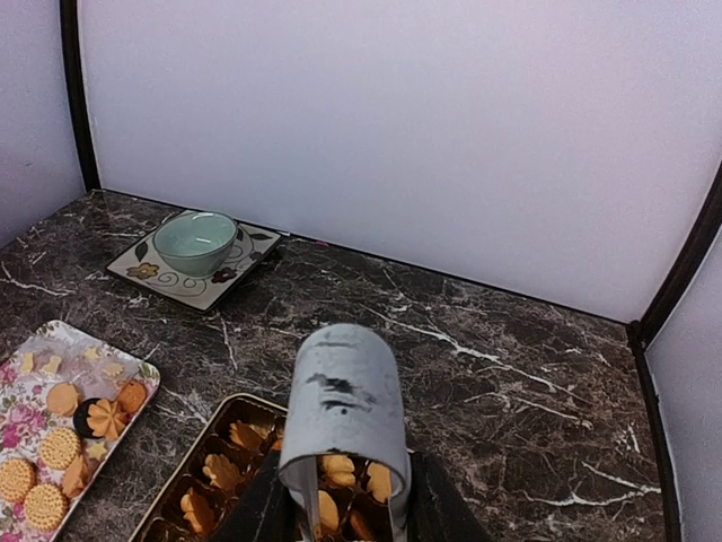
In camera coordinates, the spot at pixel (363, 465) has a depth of 0.286 meters.
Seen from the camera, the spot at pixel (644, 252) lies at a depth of 0.482 meters.
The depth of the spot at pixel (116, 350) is 0.384 meters.
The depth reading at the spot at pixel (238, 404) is 0.317 meters.
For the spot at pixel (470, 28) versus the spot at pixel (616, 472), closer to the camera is the spot at pixel (616, 472).
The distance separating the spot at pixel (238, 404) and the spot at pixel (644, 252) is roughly 0.599 meters.
